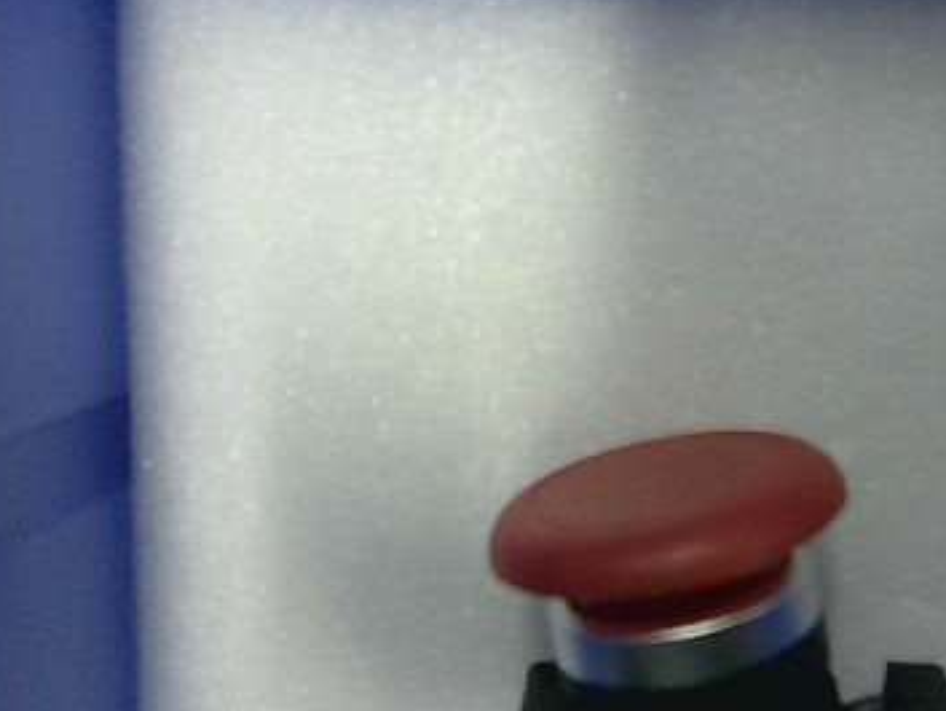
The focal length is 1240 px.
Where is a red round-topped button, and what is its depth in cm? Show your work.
Position in the image: (679, 527)
Edge pixels: (496, 569), (844, 491)
Span in pixels = sqrt((844 - 496)^2 + (569 - 491)^2) = 357 px
Actual span ≈ 4.4 cm
Depth = focal length * actual span / span in pixels = 1240 * 4.4 / 357 = 15.3 cm
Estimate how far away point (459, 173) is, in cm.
17.8
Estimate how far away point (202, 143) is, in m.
0.178
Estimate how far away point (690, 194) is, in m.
0.178
